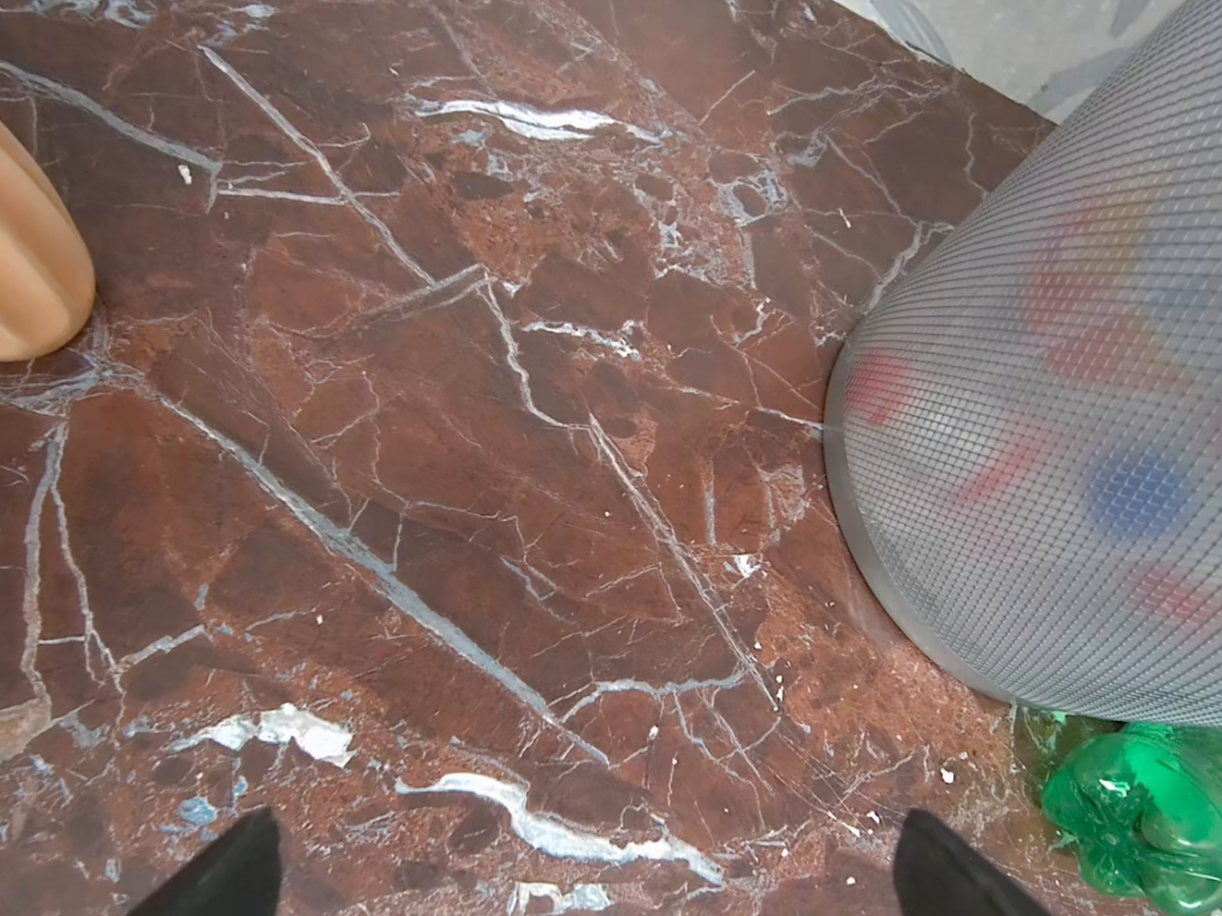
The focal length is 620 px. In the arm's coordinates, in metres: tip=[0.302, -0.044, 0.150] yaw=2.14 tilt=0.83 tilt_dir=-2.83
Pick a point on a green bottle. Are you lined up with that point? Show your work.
Green bottle: at (1177, 805)
Spot straight below the gripper: (472, 781)
Offset right in the image ≈ 0.258 m
Offset up in the image ≈ -0.012 m
Image right, in the arm's axes = (cos(yaw), sin(yaw)) = (cos(2.14), sin(2.14)) = (-0.539, 0.842)
Image up, in the arm's axes = (-sin(yaw), cos(yaw)) = (-0.842, -0.539)
Move = offset right × image right + offset up × image up = 0.258 × (-0.539, 0.842) + (-0.012) × (-0.842, -0.539) = (-0.129, 0.224) m
New position = tip + move = (0.302, -0.044) + (-0.129, 0.224) = (0.173, 0.180) m
Length of the move = √((-0.129)² + 0.224²) = 0.258 m
Lined up (within 0.02 m)? 0.258 ≥ 0.02, so no
